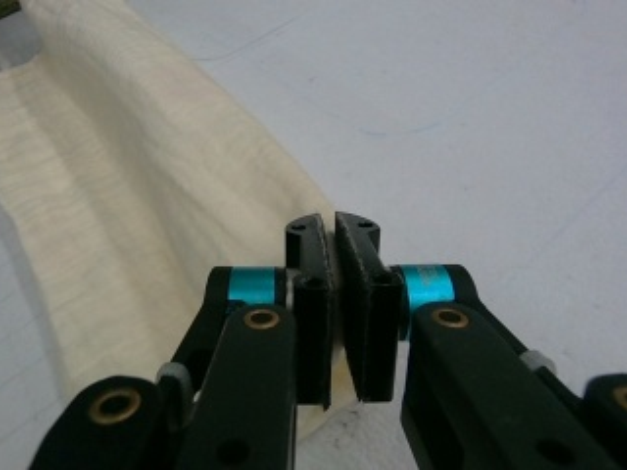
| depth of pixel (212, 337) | 7 cm |
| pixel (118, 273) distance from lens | 18 cm |
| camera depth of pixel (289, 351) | 6 cm |
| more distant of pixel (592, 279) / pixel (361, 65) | pixel (361, 65) |
